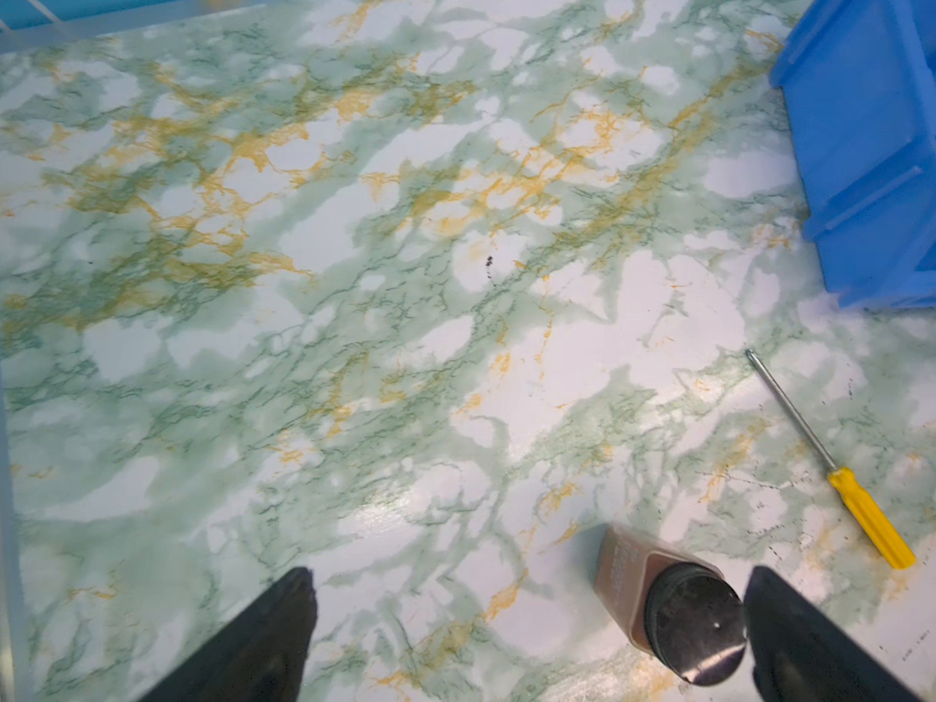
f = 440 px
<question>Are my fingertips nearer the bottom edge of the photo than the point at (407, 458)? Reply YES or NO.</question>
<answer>YES.</answer>
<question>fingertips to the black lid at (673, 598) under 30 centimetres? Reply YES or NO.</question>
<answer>YES.</answer>
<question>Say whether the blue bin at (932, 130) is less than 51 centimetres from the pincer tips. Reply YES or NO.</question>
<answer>YES.</answer>
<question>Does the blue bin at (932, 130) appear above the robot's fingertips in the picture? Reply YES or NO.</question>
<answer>YES.</answer>
